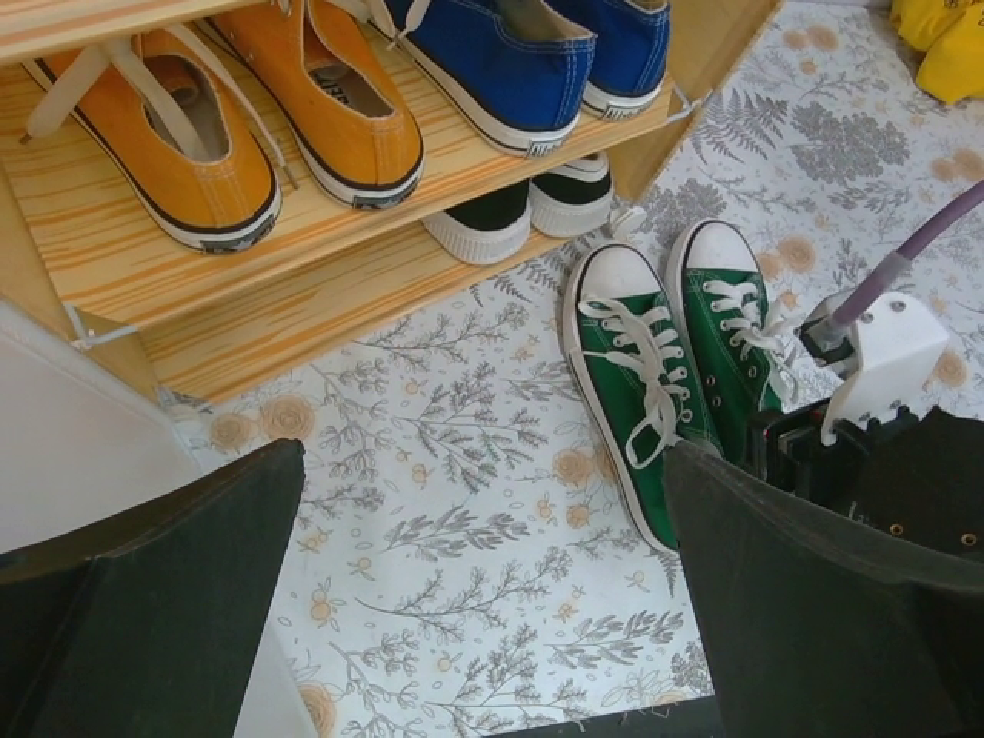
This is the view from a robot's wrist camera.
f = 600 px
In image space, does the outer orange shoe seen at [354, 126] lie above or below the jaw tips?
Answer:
The outer orange shoe seen at [354, 126] appears above the jaw tips in the photo.
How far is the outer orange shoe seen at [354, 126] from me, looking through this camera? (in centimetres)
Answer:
I'd say 28.6 centimeters.
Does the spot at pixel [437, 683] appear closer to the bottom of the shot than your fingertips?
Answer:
Yes.
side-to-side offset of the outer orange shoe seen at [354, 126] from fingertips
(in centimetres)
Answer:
Estimate: 6.4 centimeters left.
